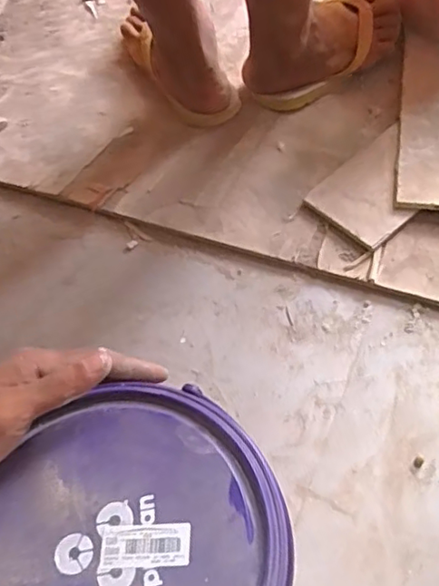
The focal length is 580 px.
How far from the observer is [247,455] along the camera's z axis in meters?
0.317

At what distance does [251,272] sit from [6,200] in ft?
1.008

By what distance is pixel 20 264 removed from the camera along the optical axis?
0.656 m

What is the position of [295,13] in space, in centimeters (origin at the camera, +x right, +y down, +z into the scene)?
(8.1, -29.5, 62.0)

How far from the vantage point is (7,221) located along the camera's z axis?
2.252 feet

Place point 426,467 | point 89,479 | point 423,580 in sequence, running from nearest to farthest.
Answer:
1. point 89,479
2. point 423,580
3. point 426,467

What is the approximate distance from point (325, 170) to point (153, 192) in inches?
7.84

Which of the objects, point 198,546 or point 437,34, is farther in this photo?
point 437,34

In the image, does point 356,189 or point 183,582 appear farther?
point 356,189

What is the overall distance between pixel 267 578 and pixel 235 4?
32.62 inches

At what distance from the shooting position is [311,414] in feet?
1.703

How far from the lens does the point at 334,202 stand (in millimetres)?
636

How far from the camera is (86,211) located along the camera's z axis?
68.0 cm

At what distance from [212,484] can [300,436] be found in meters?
0.217

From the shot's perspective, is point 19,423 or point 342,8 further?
point 342,8

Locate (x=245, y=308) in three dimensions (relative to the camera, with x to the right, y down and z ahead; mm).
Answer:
(27, 16, 592)

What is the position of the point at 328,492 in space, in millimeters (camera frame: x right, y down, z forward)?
(92, 167, 480)

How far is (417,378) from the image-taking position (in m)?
0.528

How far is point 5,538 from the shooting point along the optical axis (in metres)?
0.307

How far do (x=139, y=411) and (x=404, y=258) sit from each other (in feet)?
1.189

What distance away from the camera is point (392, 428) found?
1.654 feet

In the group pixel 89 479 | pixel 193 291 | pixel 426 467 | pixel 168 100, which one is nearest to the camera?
pixel 89 479

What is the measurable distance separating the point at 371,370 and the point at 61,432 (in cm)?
30.9
